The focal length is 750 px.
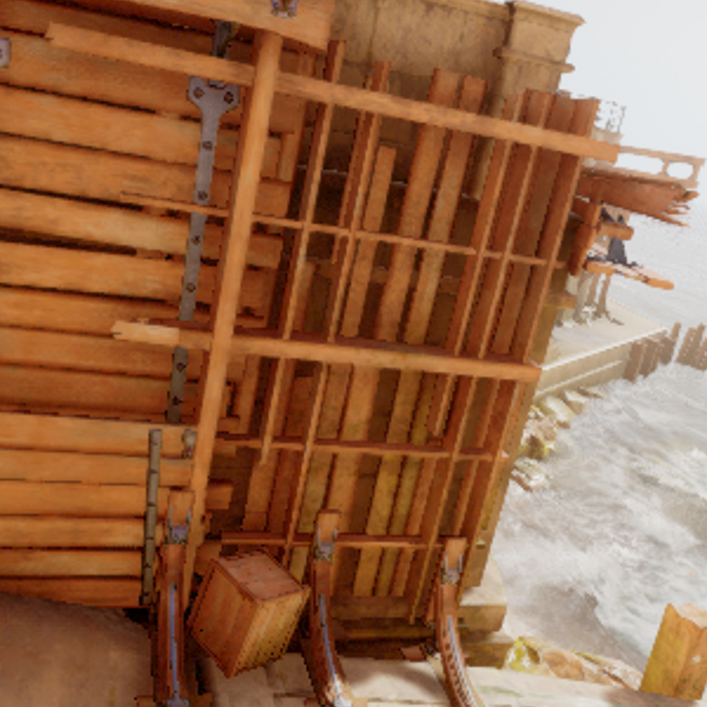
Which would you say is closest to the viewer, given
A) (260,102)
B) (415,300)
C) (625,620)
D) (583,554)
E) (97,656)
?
(260,102)

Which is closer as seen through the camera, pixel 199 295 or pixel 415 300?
pixel 199 295

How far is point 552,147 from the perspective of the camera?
5757 millimetres

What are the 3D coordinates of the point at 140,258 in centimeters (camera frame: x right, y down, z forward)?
(-154, -69, 530)

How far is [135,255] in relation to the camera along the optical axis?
17.5ft

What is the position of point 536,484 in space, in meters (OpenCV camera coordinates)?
(4.00, 2.87, 17.09)

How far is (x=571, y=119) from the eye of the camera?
6.04 m

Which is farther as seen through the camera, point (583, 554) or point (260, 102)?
point (583, 554)

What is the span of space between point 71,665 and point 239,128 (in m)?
3.89

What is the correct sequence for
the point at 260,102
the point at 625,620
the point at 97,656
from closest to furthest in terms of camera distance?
the point at 260,102
the point at 97,656
the point at 625,620

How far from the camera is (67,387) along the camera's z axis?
5453mm

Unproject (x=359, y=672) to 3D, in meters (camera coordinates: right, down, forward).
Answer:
(0.03, 2.61, 6.31)

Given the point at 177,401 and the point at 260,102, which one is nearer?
the point at 260,102

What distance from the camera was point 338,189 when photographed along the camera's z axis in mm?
5751

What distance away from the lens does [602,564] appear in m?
15.3

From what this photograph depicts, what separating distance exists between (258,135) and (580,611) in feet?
37.5

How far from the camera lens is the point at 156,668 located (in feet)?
17.7

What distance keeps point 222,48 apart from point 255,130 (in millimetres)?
574

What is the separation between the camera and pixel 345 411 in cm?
629

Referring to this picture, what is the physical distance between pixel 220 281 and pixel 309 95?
1.42 m

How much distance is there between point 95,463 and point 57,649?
1287mm

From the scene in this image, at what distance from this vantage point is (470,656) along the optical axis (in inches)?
288

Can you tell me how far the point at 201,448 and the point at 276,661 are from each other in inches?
73.1
